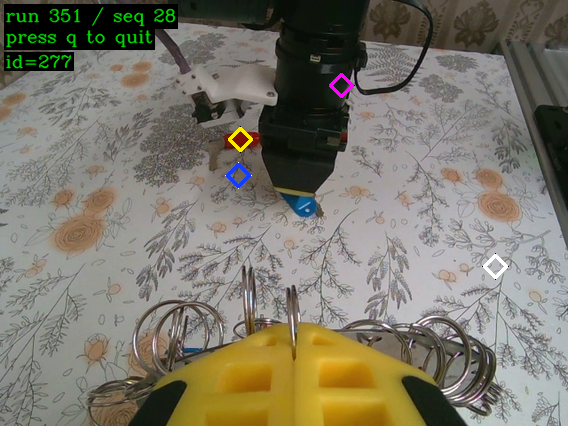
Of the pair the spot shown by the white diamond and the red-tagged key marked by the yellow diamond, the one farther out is the red-tagged key marked by the yellow diamond.
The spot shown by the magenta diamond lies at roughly 9in from the camera.
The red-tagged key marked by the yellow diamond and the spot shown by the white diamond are 11in apart.
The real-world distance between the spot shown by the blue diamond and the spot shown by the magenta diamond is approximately 6in.
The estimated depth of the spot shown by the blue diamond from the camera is 14in.
